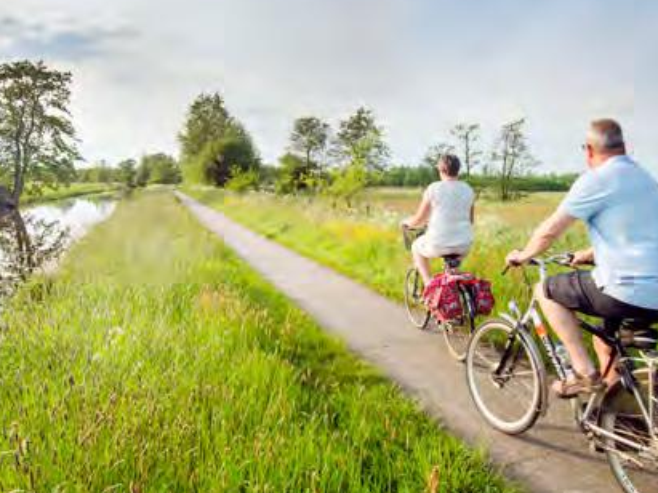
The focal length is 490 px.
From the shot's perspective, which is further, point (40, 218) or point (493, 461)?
point (40, 218)

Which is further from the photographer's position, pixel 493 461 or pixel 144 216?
pixel 144 216

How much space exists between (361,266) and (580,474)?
847cm

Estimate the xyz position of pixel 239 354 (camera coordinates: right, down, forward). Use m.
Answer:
(-0.85, 1.05, 4.83)

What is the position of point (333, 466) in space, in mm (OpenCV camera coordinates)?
(41, 1319, 2937)

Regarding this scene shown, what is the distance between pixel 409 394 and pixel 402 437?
1.15 meters

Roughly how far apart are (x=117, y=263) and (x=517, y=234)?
387 inches

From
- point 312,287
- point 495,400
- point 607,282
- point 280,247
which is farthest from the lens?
point 280,247

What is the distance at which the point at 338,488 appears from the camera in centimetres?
269

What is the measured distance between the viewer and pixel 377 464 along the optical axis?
3.15m

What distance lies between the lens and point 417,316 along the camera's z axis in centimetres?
714

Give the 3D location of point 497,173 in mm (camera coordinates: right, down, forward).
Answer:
(14180, -6098, 39532)

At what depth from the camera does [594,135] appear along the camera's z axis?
9.80ft

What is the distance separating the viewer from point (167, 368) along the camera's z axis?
4469 millimetres

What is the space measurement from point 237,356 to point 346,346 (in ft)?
6.03

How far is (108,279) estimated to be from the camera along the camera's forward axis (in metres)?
8.65

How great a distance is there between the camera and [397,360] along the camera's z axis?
5.65m

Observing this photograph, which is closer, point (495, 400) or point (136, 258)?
point (495, 400)

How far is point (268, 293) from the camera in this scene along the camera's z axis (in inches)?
361

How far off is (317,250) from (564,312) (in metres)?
11.3

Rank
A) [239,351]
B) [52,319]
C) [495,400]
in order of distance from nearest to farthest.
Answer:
[495,400] < [239,351] < [52,319]

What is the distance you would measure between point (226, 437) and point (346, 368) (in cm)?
226

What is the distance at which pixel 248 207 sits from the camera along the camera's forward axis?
32.7 meters
